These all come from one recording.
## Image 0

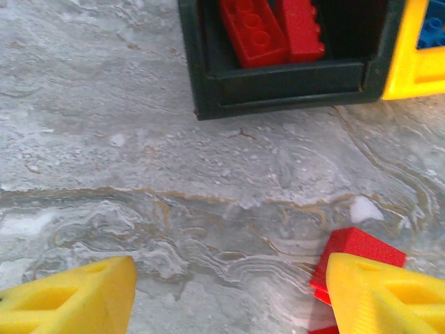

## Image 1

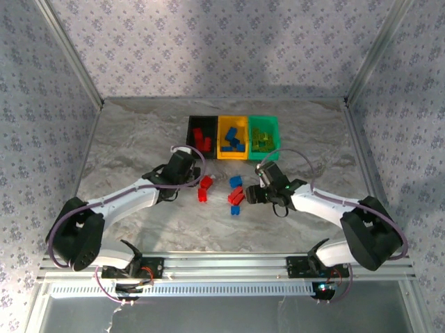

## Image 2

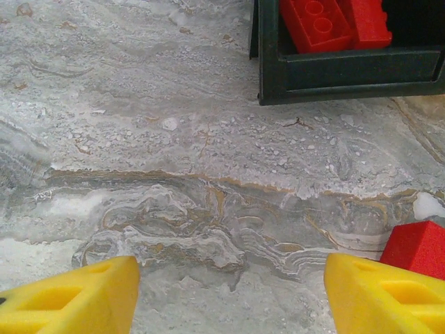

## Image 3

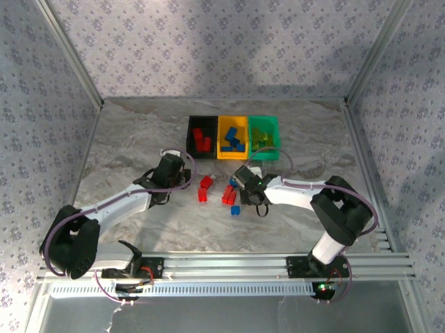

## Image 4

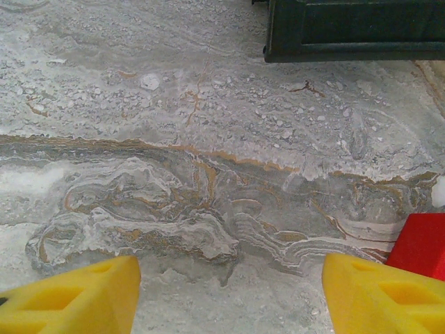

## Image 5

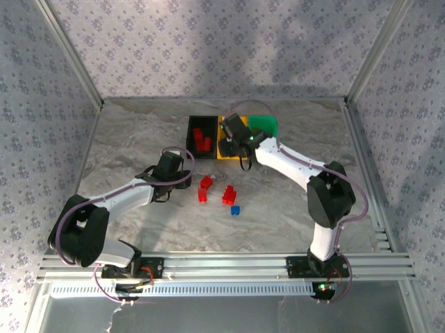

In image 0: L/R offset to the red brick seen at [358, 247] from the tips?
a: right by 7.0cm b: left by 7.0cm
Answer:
a
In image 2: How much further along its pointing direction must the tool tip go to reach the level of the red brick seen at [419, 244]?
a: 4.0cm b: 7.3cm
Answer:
a
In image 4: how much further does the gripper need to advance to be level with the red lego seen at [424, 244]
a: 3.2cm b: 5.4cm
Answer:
a
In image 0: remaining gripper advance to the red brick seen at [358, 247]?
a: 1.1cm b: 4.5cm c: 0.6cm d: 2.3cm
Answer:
b
